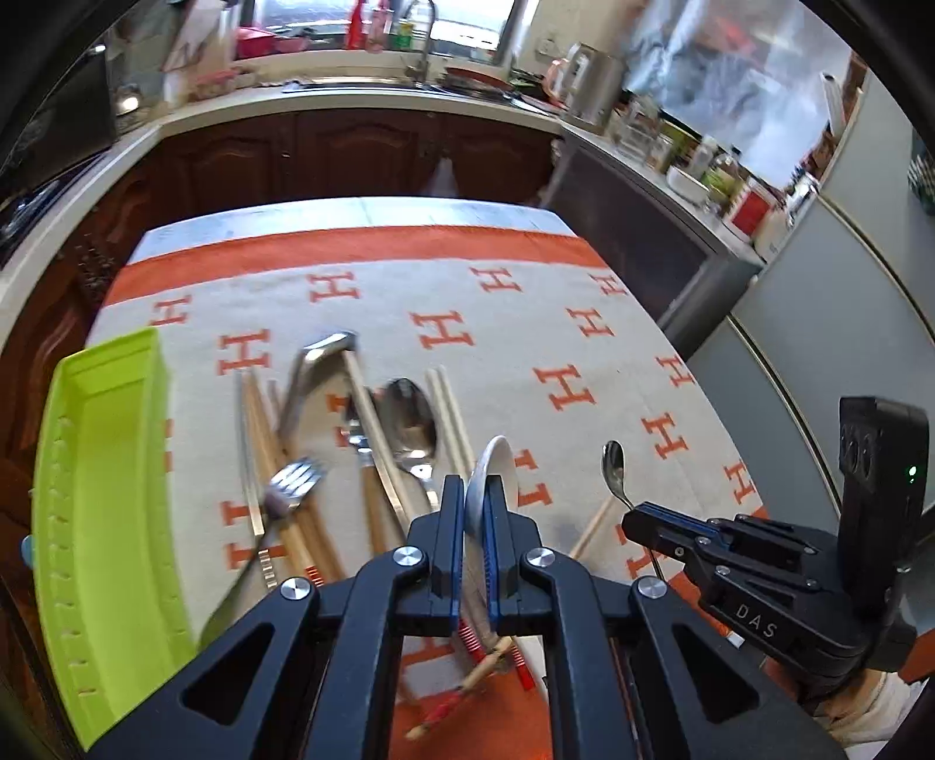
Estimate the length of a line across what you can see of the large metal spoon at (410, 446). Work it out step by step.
Physical size ≈ 3.1 cm
Edges: (393, 452), (436, 438)
Size in pixels = √((436 − 393)² + (452 − 438)²) = 45 px
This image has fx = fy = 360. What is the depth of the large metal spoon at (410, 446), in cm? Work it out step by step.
Depth = focal length × physical size / size in pixels = 360 × 3.1 / 45 = 24.8 cm
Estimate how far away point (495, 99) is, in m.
0.831
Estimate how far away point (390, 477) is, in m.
0.223
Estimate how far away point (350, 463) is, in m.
0.230
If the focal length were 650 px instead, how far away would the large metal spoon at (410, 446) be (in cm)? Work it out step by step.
Depth = focal length × physical size / size in pixels = 650 × 3.1 / 45 = 44.8 cm
